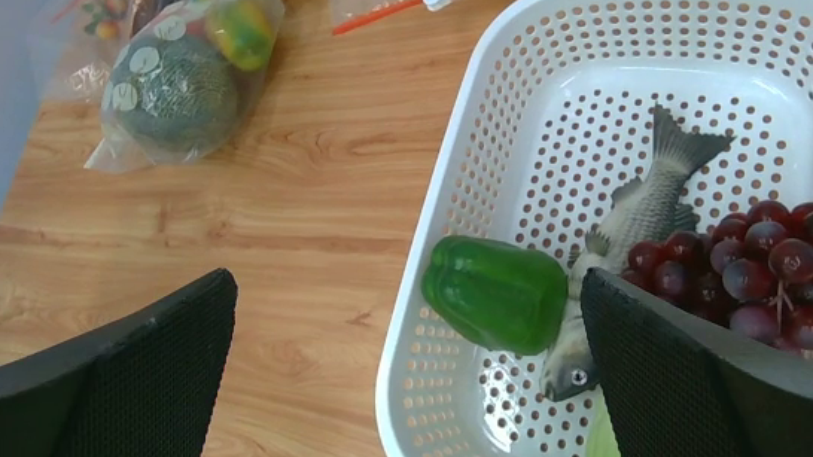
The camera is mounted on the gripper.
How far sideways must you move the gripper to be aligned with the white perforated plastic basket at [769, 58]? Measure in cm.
Right 23.6 cm
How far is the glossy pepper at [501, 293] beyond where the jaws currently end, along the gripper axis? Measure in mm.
99 mm
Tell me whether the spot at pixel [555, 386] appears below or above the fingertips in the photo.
Below
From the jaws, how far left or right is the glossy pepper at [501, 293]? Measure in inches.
Right 2.1 in
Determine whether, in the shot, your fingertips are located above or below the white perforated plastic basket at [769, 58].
Below
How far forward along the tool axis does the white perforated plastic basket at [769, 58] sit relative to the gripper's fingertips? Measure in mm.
234 mm
